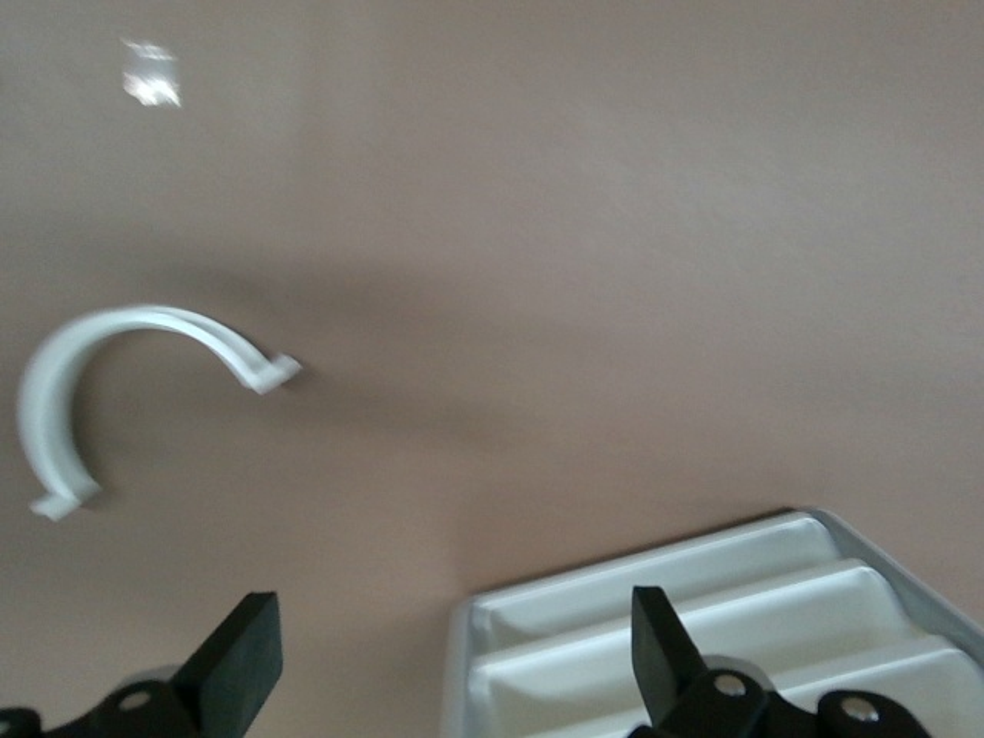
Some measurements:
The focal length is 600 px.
- distance from fingertips to the white curved clip: 0.36 meters
